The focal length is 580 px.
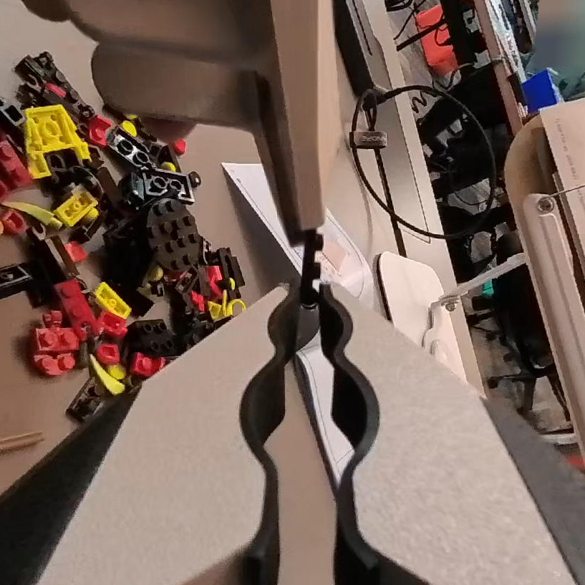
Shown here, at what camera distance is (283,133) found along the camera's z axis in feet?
0.46

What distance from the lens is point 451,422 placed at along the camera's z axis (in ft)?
0.29

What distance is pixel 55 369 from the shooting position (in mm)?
199

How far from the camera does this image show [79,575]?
6.5 cm

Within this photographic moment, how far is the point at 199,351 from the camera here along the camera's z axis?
0.11m

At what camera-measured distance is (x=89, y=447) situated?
3.32 inches
